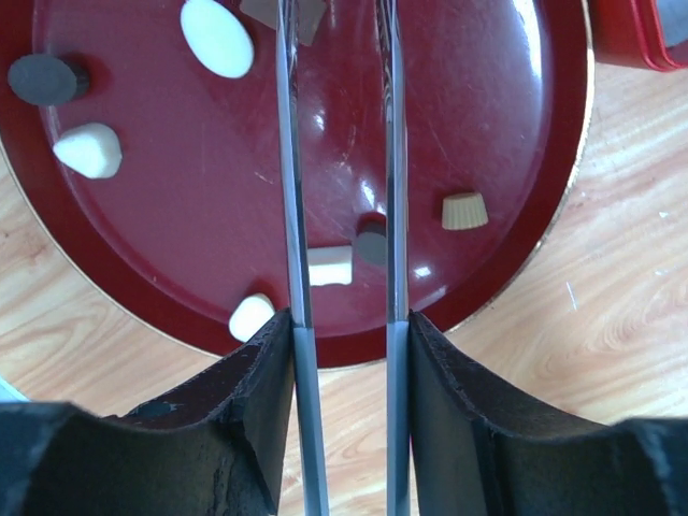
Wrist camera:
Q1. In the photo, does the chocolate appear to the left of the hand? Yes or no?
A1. Yes

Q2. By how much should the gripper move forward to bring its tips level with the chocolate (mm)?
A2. Approx. 123 mm

